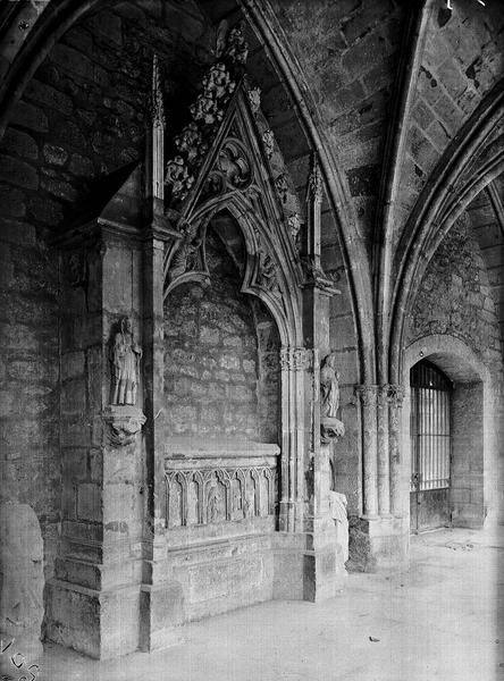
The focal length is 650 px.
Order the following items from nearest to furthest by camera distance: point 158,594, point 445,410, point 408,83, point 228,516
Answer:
point 158,594 → point 228,516 → point 408,83 → point 445,410

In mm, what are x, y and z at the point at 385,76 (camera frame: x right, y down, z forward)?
(1255, -2484, 6164)

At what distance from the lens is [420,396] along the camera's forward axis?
30.5 feet

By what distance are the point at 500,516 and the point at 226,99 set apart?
302 inches

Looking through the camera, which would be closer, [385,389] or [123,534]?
[123,534]

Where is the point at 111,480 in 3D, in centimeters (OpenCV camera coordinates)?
(-89, 89, 415)

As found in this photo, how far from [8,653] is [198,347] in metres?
2.71

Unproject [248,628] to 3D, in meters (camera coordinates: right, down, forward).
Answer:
(-0.03, 2.00, 4.55)

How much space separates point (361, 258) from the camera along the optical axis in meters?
6.93

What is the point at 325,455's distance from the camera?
570 cm

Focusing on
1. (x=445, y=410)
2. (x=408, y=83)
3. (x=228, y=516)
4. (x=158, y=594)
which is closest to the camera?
(x=158, y=594)

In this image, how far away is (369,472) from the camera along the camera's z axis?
22.4 feet

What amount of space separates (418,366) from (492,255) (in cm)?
223

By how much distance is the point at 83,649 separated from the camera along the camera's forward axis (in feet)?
13.2

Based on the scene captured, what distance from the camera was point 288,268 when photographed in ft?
18.5

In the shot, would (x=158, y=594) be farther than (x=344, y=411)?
No

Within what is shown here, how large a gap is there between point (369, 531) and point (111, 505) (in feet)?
11.1

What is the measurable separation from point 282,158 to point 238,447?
3.08 m

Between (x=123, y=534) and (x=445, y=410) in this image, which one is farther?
(x=445, y=410)

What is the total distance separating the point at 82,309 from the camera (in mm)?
4395

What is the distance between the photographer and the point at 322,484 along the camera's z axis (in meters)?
5.59

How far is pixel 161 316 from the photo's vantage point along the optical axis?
445 centimetres

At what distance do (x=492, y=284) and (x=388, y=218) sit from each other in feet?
13.8
